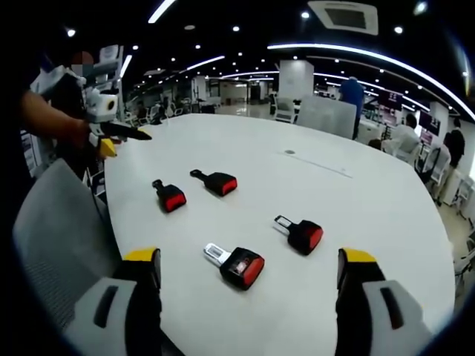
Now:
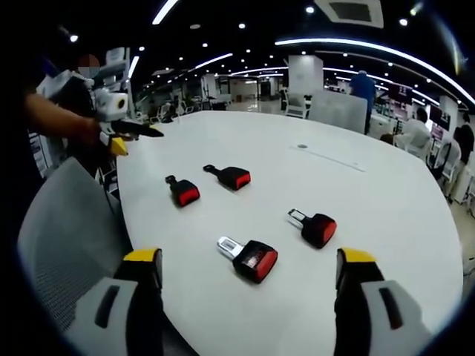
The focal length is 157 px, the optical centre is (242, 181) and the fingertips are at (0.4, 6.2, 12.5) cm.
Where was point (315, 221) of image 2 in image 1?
[301, 227]
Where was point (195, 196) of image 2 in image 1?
[182, 201]
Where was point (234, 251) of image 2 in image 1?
[221, 258]
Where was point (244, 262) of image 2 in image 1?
[231, 269]
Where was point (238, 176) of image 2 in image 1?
[225, 182]
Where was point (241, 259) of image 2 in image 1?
[228, 266]
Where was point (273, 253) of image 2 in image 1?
[260, 260]
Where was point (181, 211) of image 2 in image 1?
[168, 217]
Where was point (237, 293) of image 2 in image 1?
[224, 299]
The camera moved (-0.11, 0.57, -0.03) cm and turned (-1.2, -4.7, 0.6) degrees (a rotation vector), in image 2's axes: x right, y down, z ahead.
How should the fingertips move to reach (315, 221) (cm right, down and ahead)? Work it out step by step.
Match in image 1: (301, 227)
Lens distortion: small
Without the rotation = (301, 227) rotated by (1.2, 4.7, -0.6) degrees = (316, 224)
Disparity in y = 224 − 221 = 3 px, too small to triangulate
Depth by eye ≈ 22.2 cm
Right of the camera ≈ 11.3 cm
Down from the camera ≈ 6.2 cm
From the fingertips = (right, down, depth) − fingertips = (11.3, 6.2, 22.2) − (0.4, 6.2, 12.5) = (10.9, 0.0, 9.7) cm
Between the fingers? no
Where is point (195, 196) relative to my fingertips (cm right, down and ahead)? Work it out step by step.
Match in image 1: (182, 201)
Lens distortion: small
Without the rotation = (182, 201) rotated by (1.2, 4.7, -0.6) degrees = (197, 198)
Disparity in x = 197 − 195 = 2 px, too small to triangulate
Depth by eye ≈ 31.7 cm
Right of the camera ≈ -9.9 cm
Down from the camera ≈ 3.0 cm
From the fingertips = (right, down, depth) − fingertips = (-9.9, 3.0, 31.7) − (0.4, 6.2, 12.5) = (-10.3, -3.2, 19.2) cm
Between the fingers? no
